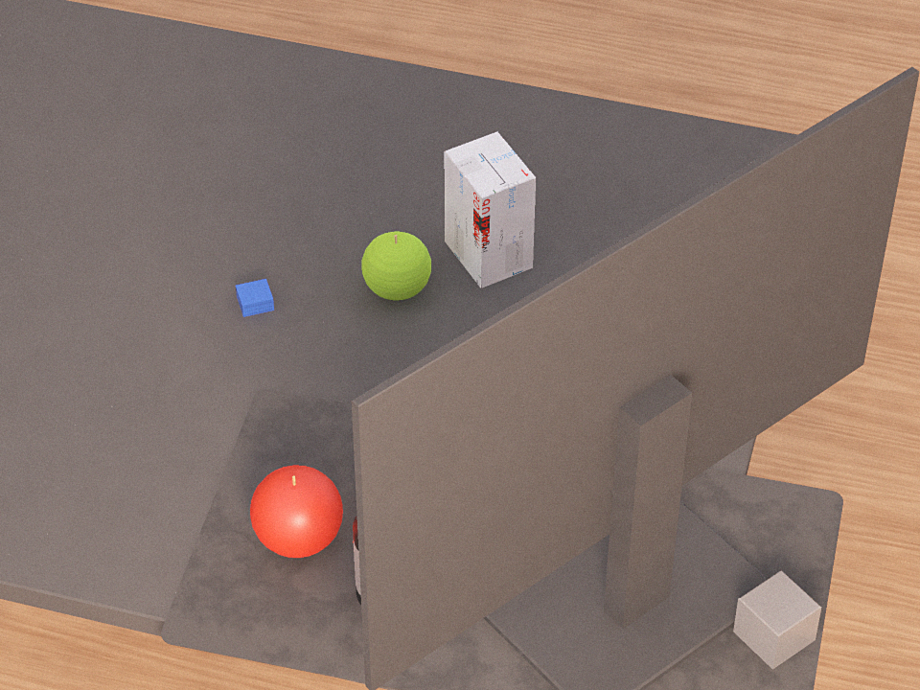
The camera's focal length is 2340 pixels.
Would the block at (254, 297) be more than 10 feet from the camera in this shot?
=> No.
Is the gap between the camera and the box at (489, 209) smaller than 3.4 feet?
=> No.
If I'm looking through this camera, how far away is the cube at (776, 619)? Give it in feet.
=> 6.5 feet.
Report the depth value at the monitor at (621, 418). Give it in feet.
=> 6.1 feet.
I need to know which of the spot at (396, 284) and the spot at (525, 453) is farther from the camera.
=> The spot at (396, 284).
